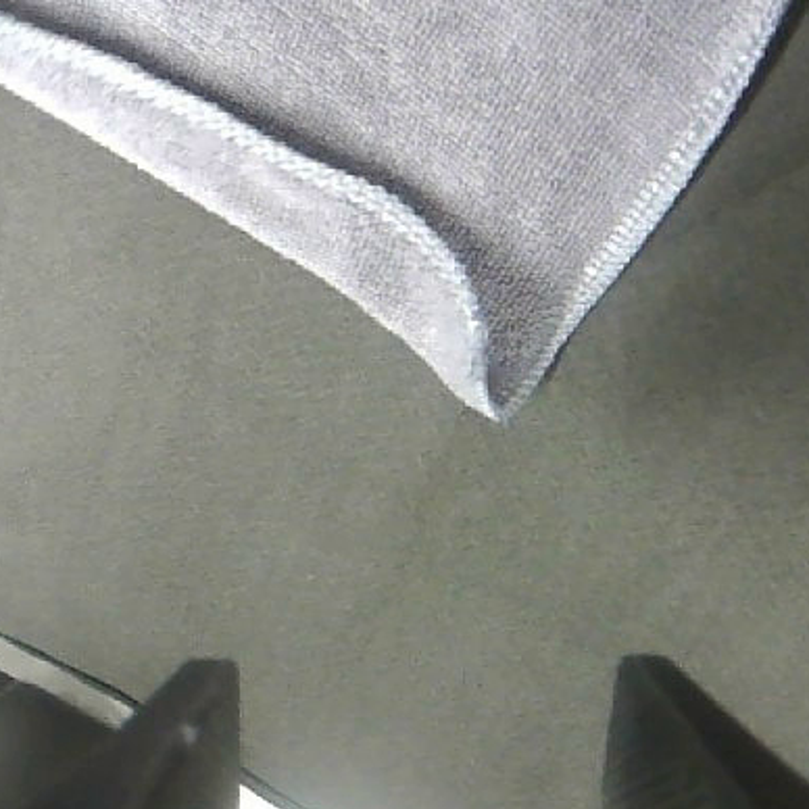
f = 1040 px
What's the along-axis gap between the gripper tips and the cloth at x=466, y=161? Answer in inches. About 3.9 in along the axis.
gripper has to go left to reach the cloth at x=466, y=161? No.
